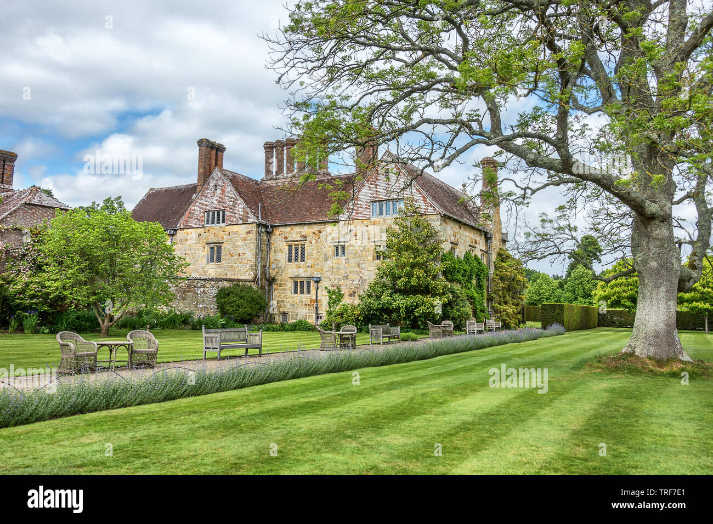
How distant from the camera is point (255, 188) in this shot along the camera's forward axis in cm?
3641

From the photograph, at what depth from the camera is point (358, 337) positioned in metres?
24.4

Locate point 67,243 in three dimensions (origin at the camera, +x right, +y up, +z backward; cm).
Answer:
(-1258, 82, -2148)

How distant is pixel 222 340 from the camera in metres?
14.9

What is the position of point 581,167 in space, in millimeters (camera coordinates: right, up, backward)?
(5217, 2198, -11453)

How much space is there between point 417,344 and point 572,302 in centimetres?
4840

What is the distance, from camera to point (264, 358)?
47.1 ft

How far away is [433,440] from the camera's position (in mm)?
6191

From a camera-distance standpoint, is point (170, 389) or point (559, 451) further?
point (170, 389)

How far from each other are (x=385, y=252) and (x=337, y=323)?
4.76 m

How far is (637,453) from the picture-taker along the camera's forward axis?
584cm

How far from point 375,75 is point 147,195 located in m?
33.1

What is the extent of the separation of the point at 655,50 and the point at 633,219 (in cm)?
618

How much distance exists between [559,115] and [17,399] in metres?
11.7

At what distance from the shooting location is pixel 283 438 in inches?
243

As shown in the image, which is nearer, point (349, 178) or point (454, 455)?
point (454, 455)

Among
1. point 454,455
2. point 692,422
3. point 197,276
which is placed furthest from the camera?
point 197,276

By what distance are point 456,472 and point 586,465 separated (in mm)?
1513

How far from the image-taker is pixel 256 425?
686cm

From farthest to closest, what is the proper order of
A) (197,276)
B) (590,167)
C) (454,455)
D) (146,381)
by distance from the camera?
(197,276) > (590,167) > (146,381) > (454,455)

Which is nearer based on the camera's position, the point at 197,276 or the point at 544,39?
the point at 544,39

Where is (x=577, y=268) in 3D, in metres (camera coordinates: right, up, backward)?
(26.37, -0.75, -58.75)

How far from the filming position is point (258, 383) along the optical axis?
1059 centimetres
